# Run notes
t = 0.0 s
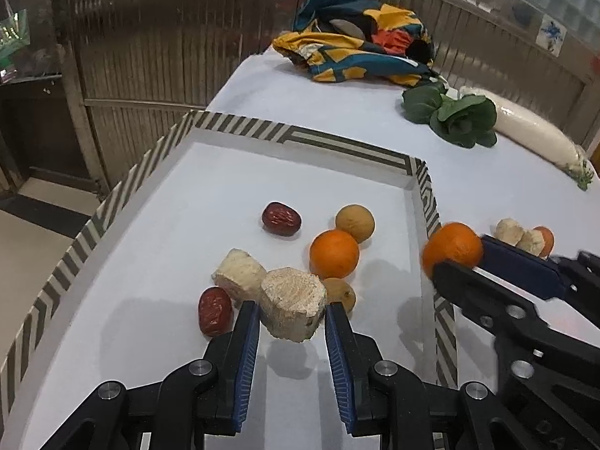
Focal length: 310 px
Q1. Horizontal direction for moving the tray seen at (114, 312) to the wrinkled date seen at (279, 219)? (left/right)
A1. right

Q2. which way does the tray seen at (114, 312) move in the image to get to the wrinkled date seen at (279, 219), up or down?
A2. up

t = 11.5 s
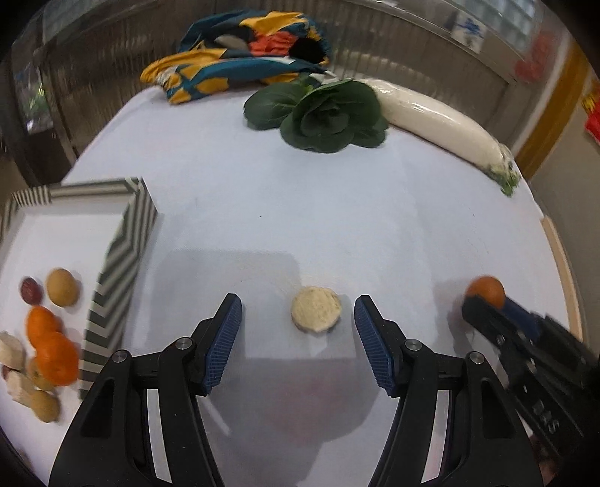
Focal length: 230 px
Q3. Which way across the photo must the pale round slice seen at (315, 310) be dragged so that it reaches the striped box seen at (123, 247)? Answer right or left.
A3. left

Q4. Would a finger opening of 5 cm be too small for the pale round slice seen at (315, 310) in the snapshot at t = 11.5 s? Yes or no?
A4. no

